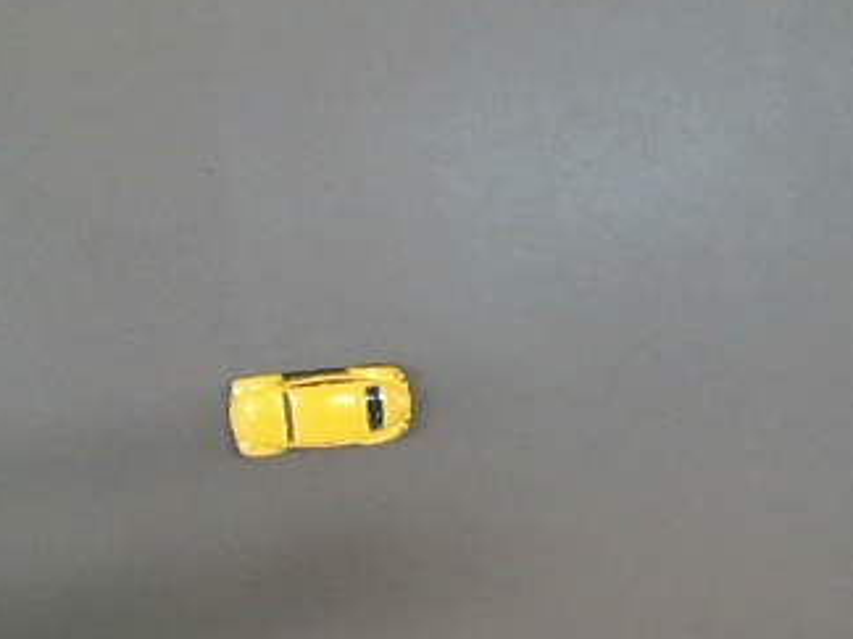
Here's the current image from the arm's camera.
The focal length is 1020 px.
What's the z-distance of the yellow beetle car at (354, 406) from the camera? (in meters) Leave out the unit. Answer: 0.572
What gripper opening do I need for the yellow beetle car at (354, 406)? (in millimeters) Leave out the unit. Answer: 42
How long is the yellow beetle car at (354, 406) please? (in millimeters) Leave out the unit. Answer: 102
